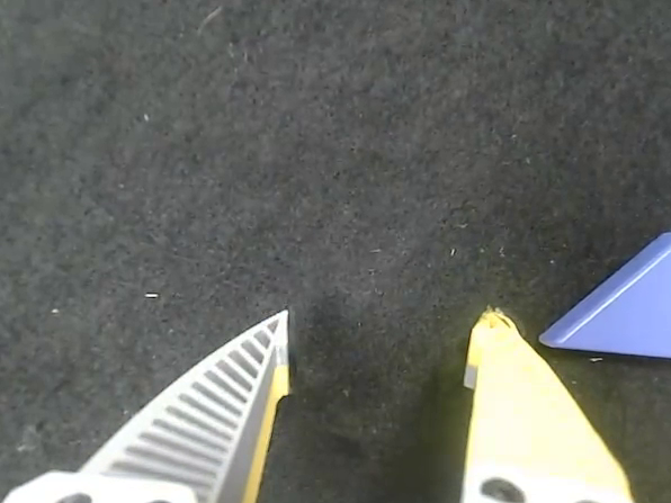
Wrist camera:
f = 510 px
Input: Depth estimate for pixel x=141, y=455, please. (in cm) Tell me briefly.
Output: Pixel x=141, y=455 is at a depth of 8.1cm.
Input: I want to know how far pixel x=339, y=400 is from the camera. (in cm) Tell me briefly.
Output: Looking through the camera, pixel x=339, y=400 is about 13.9cm away.
Input: Is pixel x=364, y=239 nearer the camera than pixel x=235, y=400, or is it the reverse? Answer in a sentence.
Output: Comparing pixel x=364, y=239 with pixel x=235, y=400, the nearer to the camera is pixel x=235, y=400.
Input: For this image, determine the depth of pixel x=296, y=375. (in cm) Tell me briefly.
Output: In this image, the depth of pixel x=296, y=375 is roughly 13.5cm.
Input: Estimate the distance between the camera and pixel x=647, y=165. (in cm) Tell me briefly.
Output: The z-distance from the camera to pixel x=647, y=165 is 14.2cm.
Input: Measure pixel x=296, y=375 to pixel x=81, y=208, straight line. (in cm) Tell me briefly.
Output: Taking depth into account, pixel x=296, y=375 and pixel x=81, y=208 are 7.0cm apart.
Input: Can you measure pixel x=647, y=165 to pixel x=364, y=239 (cm)? Answer in a sentence.
Output: In the real scene, pixel x=647, y=165 and pixel x=364, y=239 are separated by 8.0cm, point to point.
